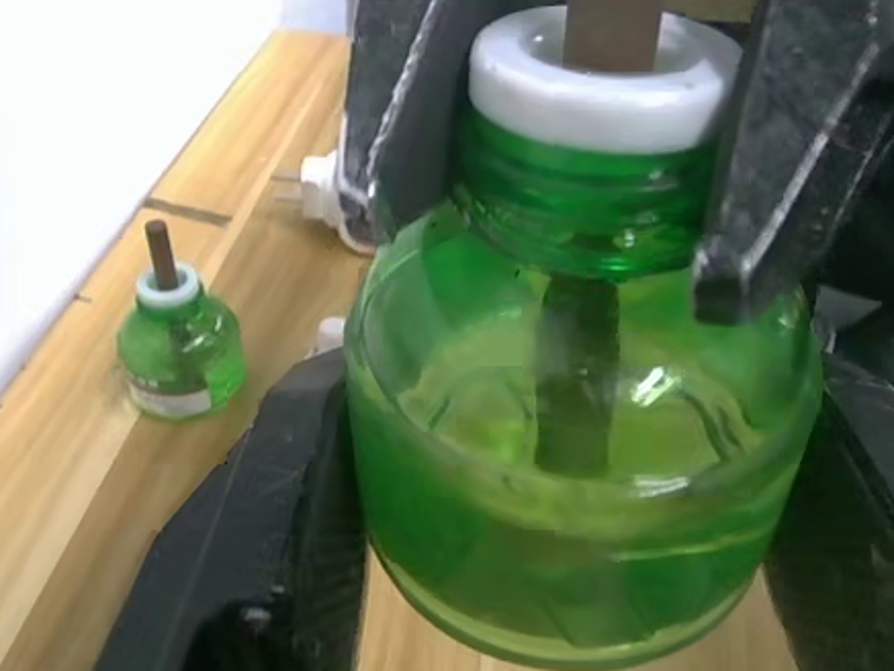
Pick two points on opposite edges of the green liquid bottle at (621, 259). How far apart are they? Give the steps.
Real size: about 5.9 cm
Edges: (479, 650), (705, 29)
Size in the image = sqrt((705 - 479)^2 + (650 - 29)^2) = 661 px
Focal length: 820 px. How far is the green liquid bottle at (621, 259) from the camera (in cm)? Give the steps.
Depth = focal length * real size / size in the image = 820 * 5.9 / 661 = 7.3 cm
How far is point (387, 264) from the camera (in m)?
0.07
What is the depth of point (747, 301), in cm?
5.2
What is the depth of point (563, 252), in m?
0.06
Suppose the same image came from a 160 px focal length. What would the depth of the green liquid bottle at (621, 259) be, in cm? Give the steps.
Depth = focal length * real size / size in the image = 160 * 5.9 / 661 = 1.4 cm
